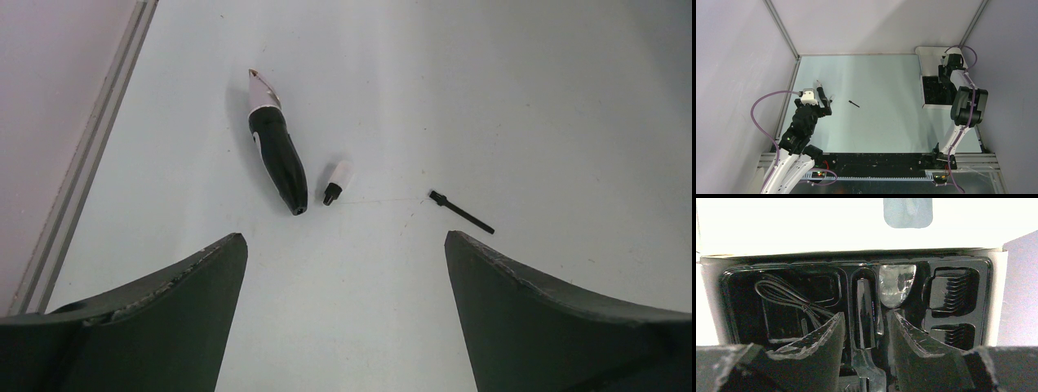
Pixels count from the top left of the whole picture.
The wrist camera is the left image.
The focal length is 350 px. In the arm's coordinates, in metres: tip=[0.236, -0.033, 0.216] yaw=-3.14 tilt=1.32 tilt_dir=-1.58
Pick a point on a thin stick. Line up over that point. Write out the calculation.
Thin stick: at (460, 212)
Where the gripper would land: (338, 311)
Offset right in the image ≈ 0.135 m
Offset up in the image ≈ 0.107 m
Image right, in the arm's axes = (cos(yaw), sin(yaw)) = (cos(-3.14), sin(-3.14)) = (-1.000, -0.002)
Image up, in the arm's axes = (-sin(yaw), cos(yaw)) = (0.002, -1.000)
Move = offset right × image right + offset up × image up = 0.135 × (-1.000, -0.002) + 0.107 × (0.002, -1.000) = (-0.135, -0.107) m
Target = tip + move = (0.236, -0.033) + (-0.135, -0.107) = (0.101, -0.140) m
Length of the move = √((-0.135)² + (-0.107)²) = 0.172 m
Lined up before moving (within 0.02 m)? 0.172 ≥ 0.02, so no
